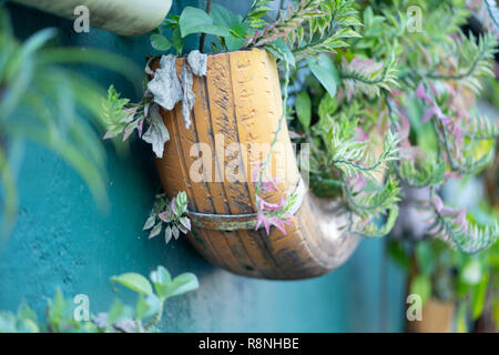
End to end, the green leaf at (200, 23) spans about 0.070 m.
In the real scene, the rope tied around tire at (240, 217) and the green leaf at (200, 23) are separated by 0.283 m, point to point.
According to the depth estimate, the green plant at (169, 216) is 1.073 m from the camera.
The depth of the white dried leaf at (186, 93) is 1.011 m.
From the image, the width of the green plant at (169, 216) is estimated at 0.063 m.
